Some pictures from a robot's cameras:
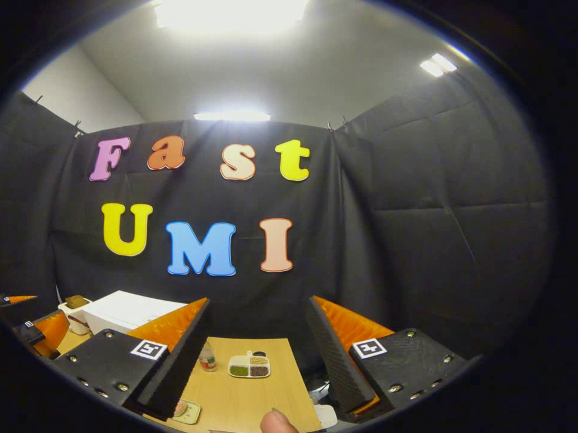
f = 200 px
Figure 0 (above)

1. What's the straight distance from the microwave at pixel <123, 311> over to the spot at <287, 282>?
0.723 m
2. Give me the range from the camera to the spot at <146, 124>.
0.810 m
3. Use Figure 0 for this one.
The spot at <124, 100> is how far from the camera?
1.468 m
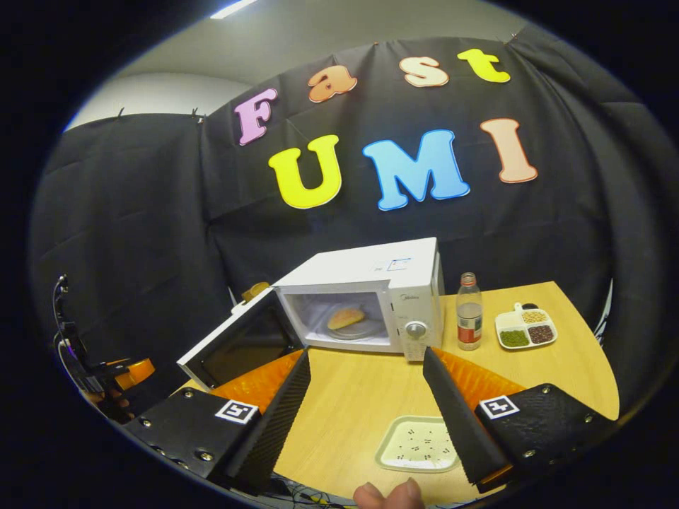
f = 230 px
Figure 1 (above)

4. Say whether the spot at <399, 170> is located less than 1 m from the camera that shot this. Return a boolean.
True
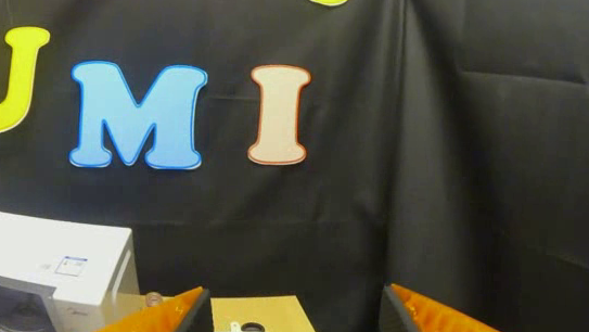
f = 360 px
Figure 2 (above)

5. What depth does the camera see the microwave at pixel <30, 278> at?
0.397 m
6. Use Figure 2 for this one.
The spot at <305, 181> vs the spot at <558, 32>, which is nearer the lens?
The spot at <558, 32>
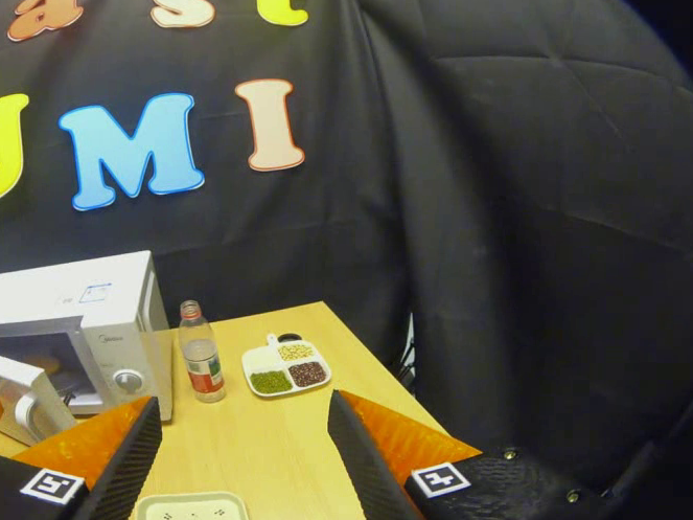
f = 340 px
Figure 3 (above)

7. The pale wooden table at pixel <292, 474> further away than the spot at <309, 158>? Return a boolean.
False
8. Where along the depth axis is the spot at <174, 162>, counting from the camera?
0.652 m
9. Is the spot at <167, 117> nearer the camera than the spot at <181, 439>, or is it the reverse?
The spot at <181, 439>
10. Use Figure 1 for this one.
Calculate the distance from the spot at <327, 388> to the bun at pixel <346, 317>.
0.258 m
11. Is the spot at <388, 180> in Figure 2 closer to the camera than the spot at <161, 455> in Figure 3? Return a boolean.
False
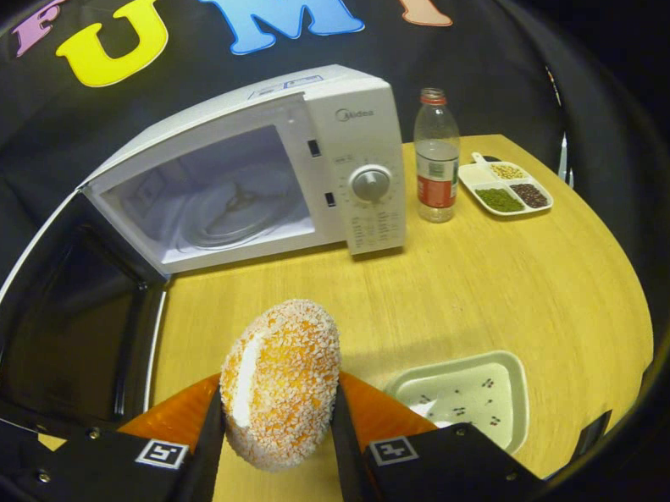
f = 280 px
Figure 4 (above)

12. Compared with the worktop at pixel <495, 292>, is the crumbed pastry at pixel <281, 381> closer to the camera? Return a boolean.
True
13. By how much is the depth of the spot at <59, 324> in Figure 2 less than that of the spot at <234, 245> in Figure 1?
0.648 m
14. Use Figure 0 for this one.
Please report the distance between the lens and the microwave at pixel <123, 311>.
0.405 m
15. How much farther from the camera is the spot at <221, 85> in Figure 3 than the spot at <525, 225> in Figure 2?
0.102 m
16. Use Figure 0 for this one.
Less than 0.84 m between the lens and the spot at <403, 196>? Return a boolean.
True
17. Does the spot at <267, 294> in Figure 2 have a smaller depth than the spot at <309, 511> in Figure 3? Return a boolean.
False
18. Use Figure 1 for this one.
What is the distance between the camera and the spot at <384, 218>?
0.760 m
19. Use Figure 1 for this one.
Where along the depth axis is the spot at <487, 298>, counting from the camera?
0.579 m
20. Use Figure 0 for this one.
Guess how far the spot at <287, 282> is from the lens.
0.844 m
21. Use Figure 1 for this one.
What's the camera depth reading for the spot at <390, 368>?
0.461 m
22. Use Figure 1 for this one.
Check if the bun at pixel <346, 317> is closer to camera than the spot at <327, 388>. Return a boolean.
False
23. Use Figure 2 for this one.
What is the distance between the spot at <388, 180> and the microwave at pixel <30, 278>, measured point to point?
0.847 m
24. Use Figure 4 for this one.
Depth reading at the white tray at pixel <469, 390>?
0.219 m
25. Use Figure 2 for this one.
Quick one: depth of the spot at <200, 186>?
0.804 m
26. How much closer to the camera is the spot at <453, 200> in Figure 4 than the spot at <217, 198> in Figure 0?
0.477 m
